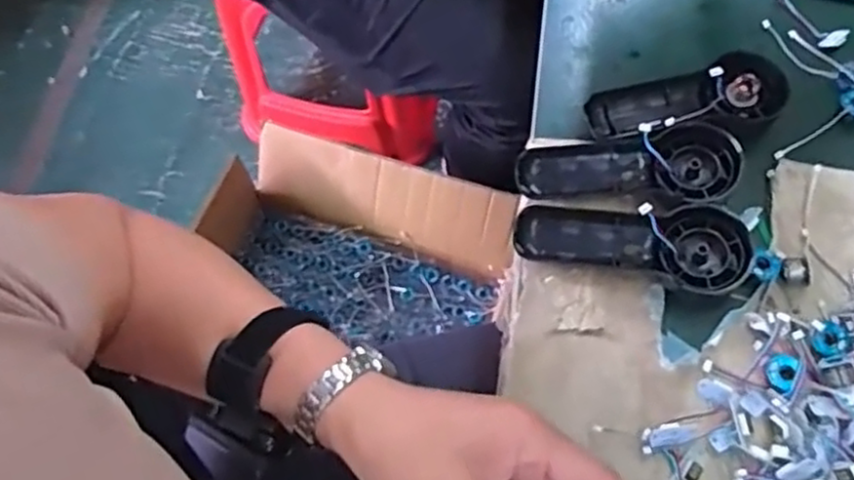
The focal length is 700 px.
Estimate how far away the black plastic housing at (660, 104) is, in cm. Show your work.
Edges: (595, 139), (787, 81)
Physical span ~ 14.9 cm
Apparent span = sqrt((787 - 595)**2 + (139 - 81)**2) = 201 px
Depth = focal length * physical span / apparent span = 700 * 14.9 / 201 = 51.9 cm
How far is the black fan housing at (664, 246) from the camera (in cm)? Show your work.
Edges: (518, 213), (752, 260)
Physical span ~ 16.0 cm
Apparent span = sqrt((752 - 518)**2 + (260 - 213)**2) = 239 px
Depth = focal length * physical span / apparent span = 700 * 16.0 / 239 = 46.9 cm
